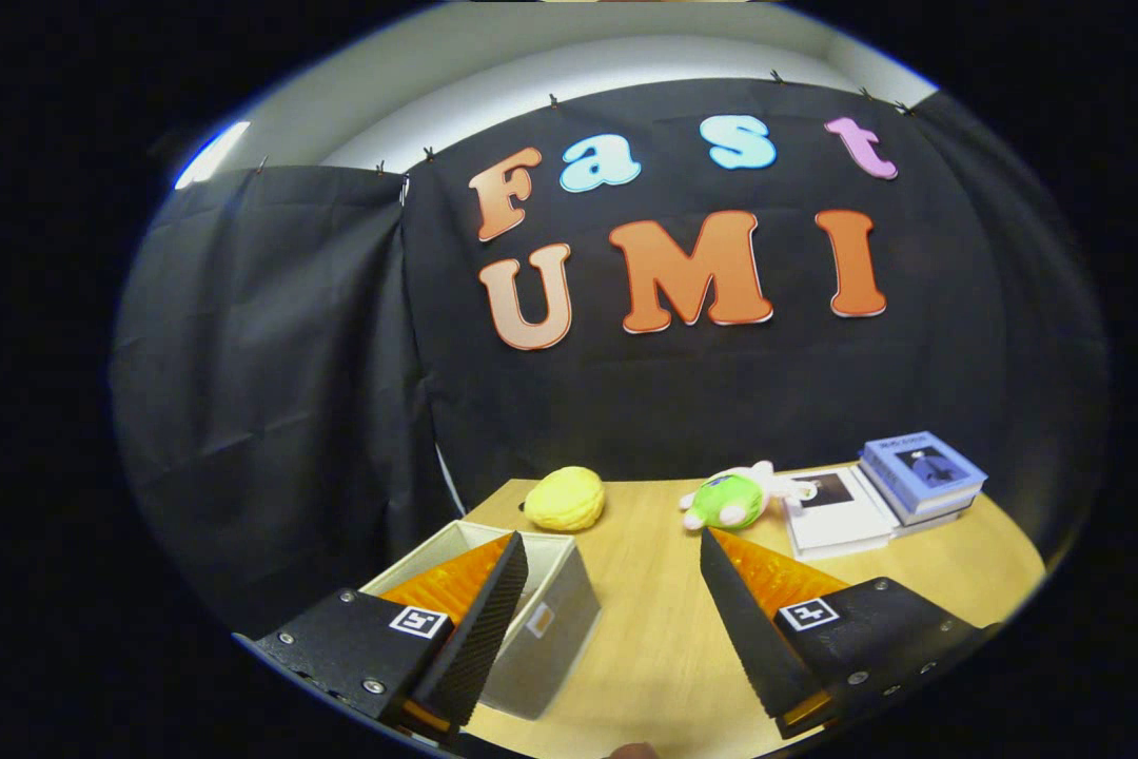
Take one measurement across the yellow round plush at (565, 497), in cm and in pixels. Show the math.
True span ≈ 14.1 cm
Edge pixels: (529, 492), (603, 503)
Apparent span = √((603 - 529)² + (503 - 492)²) = 75 px
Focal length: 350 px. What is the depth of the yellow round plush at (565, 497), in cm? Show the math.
Distance = focal length · true span / apparent span = 350 · 14.1 / 75 = 65.8 cm
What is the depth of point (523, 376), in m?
0.97
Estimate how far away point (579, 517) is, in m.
0.60
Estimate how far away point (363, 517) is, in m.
0.76
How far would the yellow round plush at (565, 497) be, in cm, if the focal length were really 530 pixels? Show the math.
Distance = focal length · true span / apparent span = 530 · 14.1 / 75 = 99.6 cm
